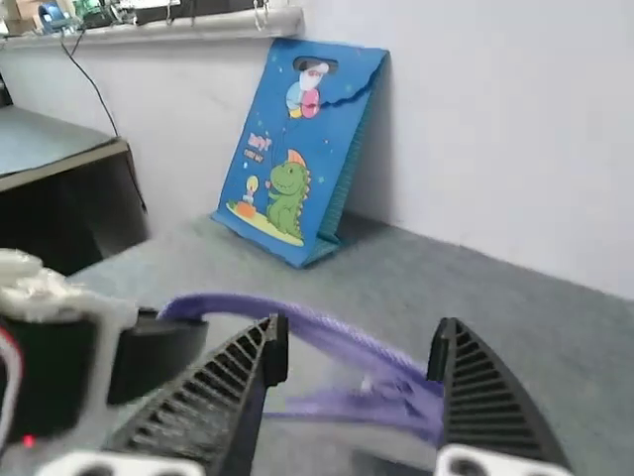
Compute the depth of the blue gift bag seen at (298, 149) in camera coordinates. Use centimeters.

56.4 centimeters

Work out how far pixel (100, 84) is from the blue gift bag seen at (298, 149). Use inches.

34.3 inches

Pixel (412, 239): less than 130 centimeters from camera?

yes

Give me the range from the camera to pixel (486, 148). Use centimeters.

46.6 centimeters

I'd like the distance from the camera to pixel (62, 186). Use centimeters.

131.2 centimeters

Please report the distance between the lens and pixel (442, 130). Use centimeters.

49.4 centimeters

